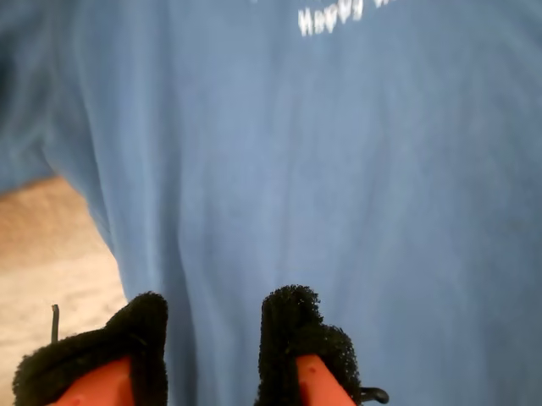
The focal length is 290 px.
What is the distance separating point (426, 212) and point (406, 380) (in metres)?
0.101

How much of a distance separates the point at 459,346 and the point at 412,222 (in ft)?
0.255

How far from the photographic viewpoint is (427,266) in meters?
0.166

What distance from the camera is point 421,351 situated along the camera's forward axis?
170 millimetres

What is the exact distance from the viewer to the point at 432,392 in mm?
170

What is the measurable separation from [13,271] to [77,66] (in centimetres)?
15.7

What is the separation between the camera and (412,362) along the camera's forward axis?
17.1 cm

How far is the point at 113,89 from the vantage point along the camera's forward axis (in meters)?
0.192

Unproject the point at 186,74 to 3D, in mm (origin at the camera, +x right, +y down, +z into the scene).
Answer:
(-39, -82, 184)

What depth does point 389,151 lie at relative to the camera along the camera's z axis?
0.168 metres

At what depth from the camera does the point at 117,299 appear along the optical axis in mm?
202

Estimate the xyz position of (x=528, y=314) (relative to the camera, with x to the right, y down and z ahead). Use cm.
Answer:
(16.1, 6.4, 16.0)

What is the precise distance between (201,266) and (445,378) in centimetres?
16.2

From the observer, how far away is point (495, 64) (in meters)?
0.159

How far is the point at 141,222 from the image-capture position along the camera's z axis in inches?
7.63

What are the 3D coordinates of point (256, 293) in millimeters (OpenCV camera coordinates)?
(6, 59, 184)

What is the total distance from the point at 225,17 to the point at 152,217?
5.37 inches

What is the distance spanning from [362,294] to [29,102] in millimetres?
261
